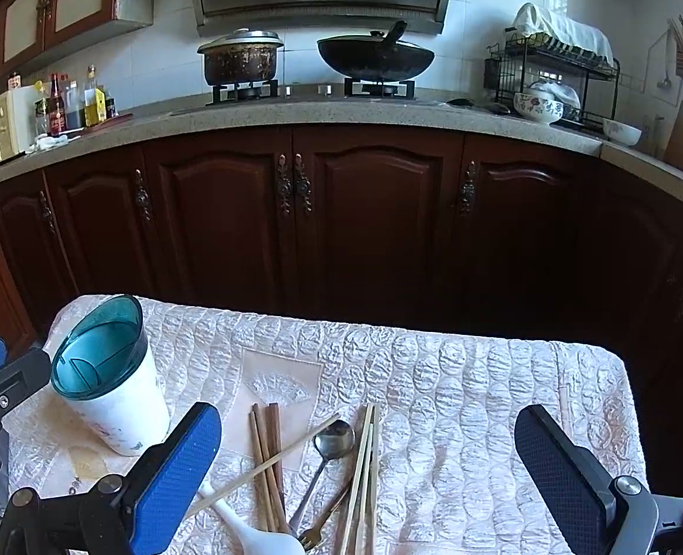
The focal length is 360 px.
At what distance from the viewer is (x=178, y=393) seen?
1.317 feet

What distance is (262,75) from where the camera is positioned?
0.900 meters

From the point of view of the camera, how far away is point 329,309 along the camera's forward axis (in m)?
1.026

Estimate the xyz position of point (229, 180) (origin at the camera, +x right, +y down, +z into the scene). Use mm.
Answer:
(-276, -242, 842)

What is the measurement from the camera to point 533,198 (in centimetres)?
83.2

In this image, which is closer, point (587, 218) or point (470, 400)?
point (470, 400)

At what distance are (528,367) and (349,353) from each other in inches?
8.34

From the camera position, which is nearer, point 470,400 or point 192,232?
point 470,400

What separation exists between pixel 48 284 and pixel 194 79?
0.935 m

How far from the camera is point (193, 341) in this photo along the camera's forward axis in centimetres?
43.6

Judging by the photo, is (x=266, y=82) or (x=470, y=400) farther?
(x=266, y=82)

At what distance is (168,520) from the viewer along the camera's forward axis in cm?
6.8

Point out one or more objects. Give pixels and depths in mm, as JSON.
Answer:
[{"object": "utensils", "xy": [334, 441], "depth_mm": 334}]

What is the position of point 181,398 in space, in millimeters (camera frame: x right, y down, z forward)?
(-198, 144, 396)

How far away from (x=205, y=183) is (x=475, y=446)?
815 mm

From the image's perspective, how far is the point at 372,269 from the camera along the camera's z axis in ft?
3.128

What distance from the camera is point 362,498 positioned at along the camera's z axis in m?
0.289

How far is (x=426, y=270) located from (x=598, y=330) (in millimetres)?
506
